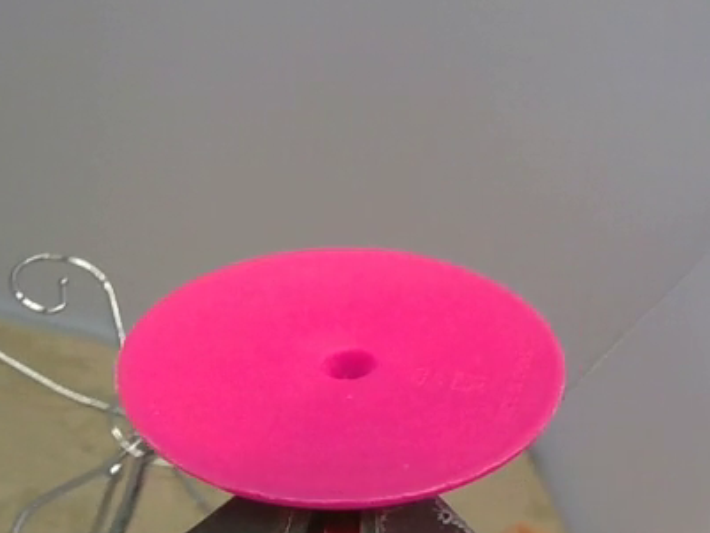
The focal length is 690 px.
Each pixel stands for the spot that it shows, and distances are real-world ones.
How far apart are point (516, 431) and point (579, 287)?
3.219 ft

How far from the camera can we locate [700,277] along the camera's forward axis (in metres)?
1.027

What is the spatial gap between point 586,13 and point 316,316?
74.3 cm

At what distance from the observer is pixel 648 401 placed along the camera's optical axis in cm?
103.9

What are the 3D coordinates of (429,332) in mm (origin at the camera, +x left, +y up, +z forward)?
(-13, -11, 119)

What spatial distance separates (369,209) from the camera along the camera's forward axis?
33.76 inches

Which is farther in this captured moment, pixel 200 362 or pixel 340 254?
pixel 340 254

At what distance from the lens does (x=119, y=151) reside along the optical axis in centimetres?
74.7

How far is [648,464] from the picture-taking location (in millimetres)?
1002

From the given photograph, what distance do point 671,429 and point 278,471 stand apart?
3.424 ft

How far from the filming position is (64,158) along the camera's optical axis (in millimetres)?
739

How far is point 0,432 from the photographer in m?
0.685

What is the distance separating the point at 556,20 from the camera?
0.755 metres

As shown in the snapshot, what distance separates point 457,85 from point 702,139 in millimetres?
367

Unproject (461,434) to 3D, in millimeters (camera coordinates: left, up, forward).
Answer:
(-15, -24, 98)

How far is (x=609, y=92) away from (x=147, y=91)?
52.8cm

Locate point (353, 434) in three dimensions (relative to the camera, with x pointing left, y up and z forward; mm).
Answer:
(0, -24, 99)

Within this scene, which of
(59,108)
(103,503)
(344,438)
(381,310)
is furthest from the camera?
(59,108)

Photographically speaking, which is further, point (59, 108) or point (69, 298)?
point (69, 298)

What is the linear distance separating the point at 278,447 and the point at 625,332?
1119 mm

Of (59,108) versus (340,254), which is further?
(59,108)

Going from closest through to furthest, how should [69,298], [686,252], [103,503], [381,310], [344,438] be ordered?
[344,438] → [381,310] → [103,503] → [69,298] → [686,252]

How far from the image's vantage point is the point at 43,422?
0.719m
